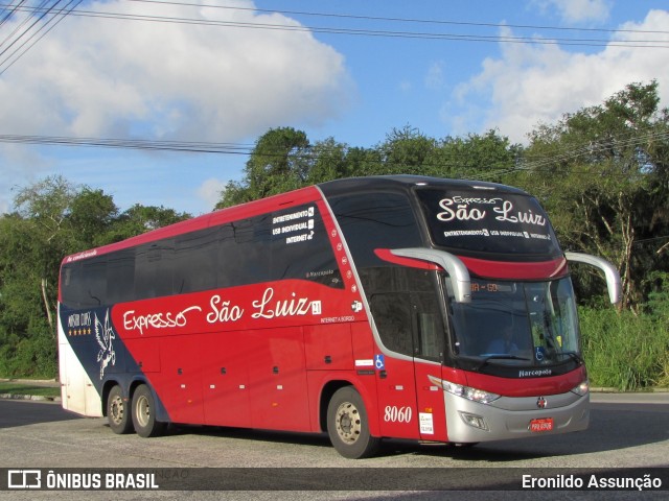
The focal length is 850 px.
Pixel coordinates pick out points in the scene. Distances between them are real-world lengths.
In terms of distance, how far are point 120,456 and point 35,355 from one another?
4375cm

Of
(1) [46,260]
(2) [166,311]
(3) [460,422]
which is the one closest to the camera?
(3) [460,422]

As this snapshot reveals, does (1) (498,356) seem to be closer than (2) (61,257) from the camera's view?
Yes

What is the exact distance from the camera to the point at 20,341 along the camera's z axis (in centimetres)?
5647

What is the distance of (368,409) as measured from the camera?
1157 centimetres

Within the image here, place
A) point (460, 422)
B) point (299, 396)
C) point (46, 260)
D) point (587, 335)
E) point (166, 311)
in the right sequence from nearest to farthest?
point (460, 422), point (299, 396), point (166, 311), point (587, 335), point (46, 260)

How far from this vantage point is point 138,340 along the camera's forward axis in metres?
17.3

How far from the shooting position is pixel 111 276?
18.5 m

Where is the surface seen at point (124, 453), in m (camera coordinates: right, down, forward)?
(-3.47, 3.37, 14.00)

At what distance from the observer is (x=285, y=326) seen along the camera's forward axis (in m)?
13.2

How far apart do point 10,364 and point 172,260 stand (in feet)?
144

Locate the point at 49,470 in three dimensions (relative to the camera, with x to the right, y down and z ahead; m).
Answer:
(-4.00, 3.09, 11.88)

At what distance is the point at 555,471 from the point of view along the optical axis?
10062 mm

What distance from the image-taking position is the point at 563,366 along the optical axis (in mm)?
11234

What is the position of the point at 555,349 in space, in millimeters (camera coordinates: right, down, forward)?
(2948, 1317, 11273)

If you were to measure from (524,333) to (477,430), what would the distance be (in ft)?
4.77

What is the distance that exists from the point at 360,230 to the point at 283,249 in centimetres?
185

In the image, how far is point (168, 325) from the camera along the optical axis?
53.5 feet

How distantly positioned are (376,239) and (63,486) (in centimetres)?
518

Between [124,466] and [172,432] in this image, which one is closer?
[124,466]

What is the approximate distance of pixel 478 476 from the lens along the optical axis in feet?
33.0

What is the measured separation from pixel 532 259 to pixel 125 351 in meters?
9.60

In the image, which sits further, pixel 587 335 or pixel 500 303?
pixel 587 335
